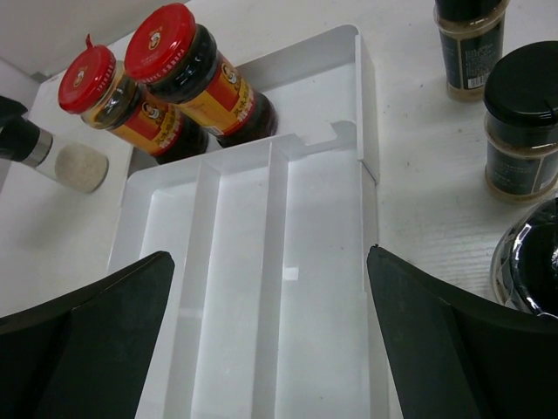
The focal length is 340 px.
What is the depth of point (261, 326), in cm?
25.3
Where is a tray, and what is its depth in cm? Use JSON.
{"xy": [266, 224], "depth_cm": 27.9}
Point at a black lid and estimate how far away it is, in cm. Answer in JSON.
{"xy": [20, 134], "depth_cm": 38.8}
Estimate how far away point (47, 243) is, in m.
0.49
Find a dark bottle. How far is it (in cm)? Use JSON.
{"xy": [173, 56], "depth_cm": 23.6}
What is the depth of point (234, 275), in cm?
31.1
